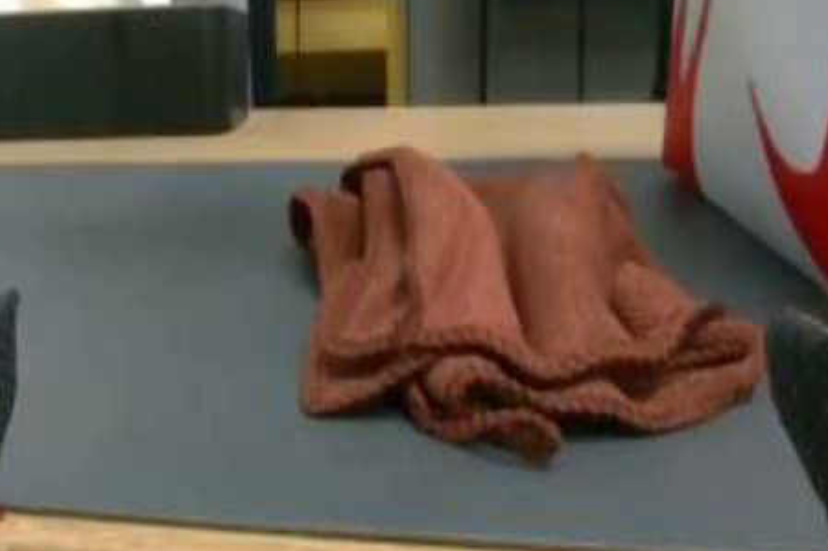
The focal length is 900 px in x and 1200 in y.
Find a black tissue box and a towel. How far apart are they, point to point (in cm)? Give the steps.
Black tissue box: at (98, 70), depth ≈ 74.9 cm
Towel: at (504, 304), depth ≈ 26.0 cm
Difference in the image plane ≈ 27.1 cm
Depth difference = 74.9 - 26.0 = 48.9 cm
Total distance = sqrt(difference in the image plane^2 + depth difference^2) = sqrt(27.1^2 + 48.9^2) = 55.9 cm
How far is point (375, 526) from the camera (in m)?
0.205
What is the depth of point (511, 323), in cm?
25.7
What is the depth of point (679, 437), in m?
0.236
